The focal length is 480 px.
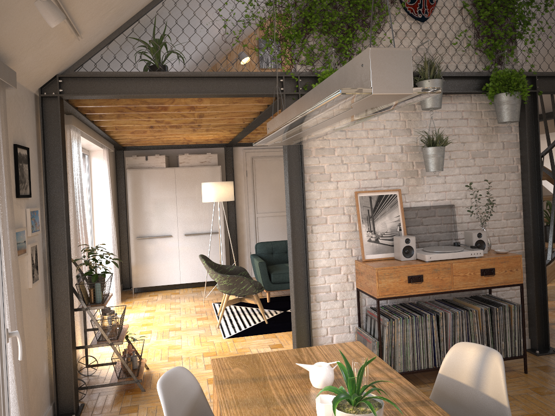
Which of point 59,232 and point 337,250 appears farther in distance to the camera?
point 337,250

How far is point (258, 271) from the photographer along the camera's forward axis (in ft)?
22.2

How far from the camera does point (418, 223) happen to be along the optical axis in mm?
4162

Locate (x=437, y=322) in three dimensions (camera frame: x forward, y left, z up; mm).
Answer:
(3767, -1252, -1059)

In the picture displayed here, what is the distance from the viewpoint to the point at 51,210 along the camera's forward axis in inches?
139

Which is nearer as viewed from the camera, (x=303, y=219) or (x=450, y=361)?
(x=450, y=361)

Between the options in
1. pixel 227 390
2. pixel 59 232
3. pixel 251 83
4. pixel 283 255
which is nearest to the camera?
pixel 227 390

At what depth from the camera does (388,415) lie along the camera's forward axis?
1.76 m

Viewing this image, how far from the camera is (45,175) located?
11.5 feet

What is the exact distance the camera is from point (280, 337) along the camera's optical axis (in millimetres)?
5111

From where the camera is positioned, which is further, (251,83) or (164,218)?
(164,218)

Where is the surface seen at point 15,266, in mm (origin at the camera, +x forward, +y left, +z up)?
(2739, 1495, -449)

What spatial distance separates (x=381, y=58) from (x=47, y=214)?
3.06m

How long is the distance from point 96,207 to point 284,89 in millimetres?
4216

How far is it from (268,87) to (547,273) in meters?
3.19

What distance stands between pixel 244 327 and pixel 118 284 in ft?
7.49

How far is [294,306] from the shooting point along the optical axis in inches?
152

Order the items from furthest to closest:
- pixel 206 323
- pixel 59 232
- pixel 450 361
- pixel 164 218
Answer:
pixel 164 218, pixel 206 323, pixel 59 232, pixel 450 361

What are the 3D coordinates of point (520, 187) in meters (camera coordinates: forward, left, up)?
(4.40, -2.22, 0.00)

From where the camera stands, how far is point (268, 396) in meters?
1.96

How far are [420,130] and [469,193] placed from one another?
727 millimetres

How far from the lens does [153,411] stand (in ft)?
11.6

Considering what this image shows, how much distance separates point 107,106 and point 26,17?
2.00m
